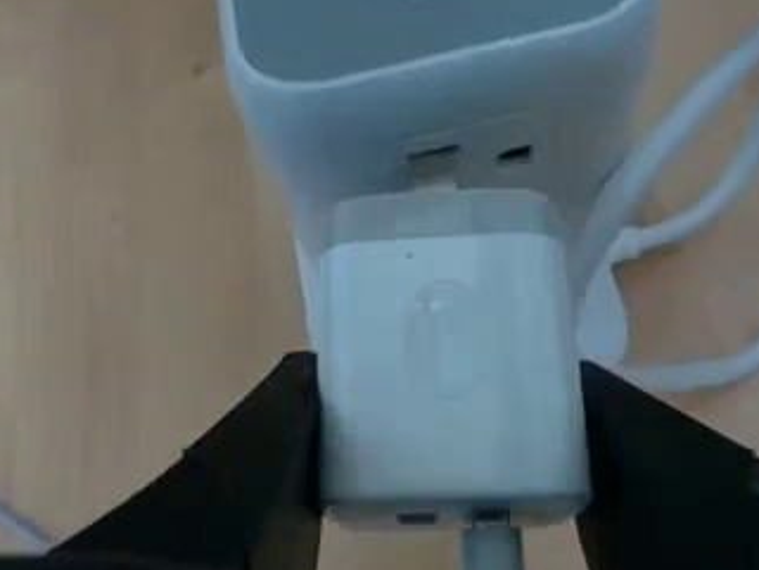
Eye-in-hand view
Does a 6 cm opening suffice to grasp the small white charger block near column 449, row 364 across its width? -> yes
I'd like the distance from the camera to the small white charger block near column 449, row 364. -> 90 mm
